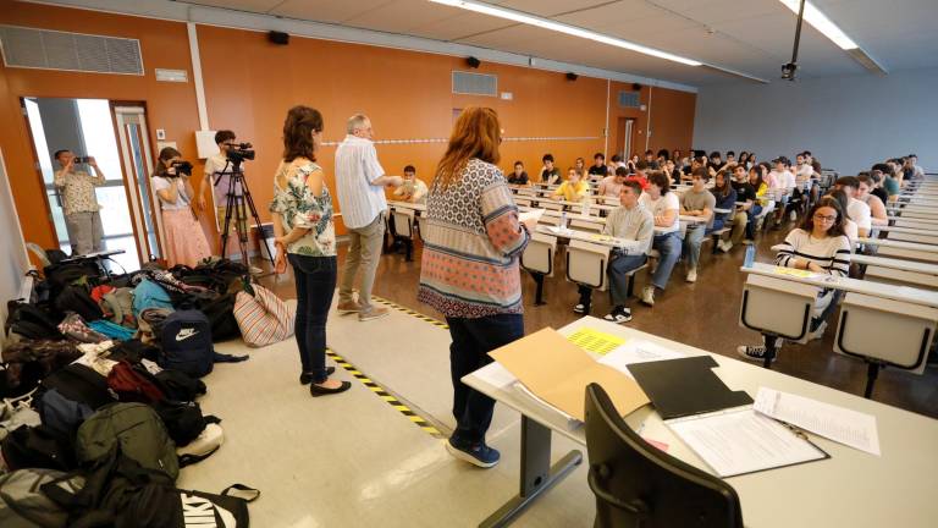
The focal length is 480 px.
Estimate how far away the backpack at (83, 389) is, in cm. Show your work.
Edge pixels: (52, 372), (115, 401)
Actual span ≈ 35.5 cm
Apparent span = √((115 − 52)² + (401 − 372)²) = 69 px
Distance from the camera = focal length × actual span / apparent span = 480 × 35.5 / 69 = 247.0 cm
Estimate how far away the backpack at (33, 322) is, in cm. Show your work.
Edge pixels: (5, 322), (57, 322)
Actual span ≈ 34.2 cm
Apparent span = 57 − 5 = 52 px
Distance from the camera = focal length × actual span / apparent span = 480 × 34.2 / 52 = 315.7 cm
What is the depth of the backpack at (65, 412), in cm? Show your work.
Edge pixels: (39, 396), (86, 419)
Actual span ≈ 23.5 cm
Apparent span = √((86 − 39)² + (419 − 396)²) = 52 px
Distance from the camera = focal length × actual span / apparent span = 480 × 23.5 / 52 = 216.9 cm
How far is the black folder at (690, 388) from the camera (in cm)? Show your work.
Edge pixels: (626, 365), (753, 401)
Actual span ≈ 39.1 cm
Apparent span = √((753 − 626)² + (401 − 365)²) = 132 px
Distance from the camera = focal length × actual span / apparent span = 480 × 39.1 / 132 = 142.2 cm
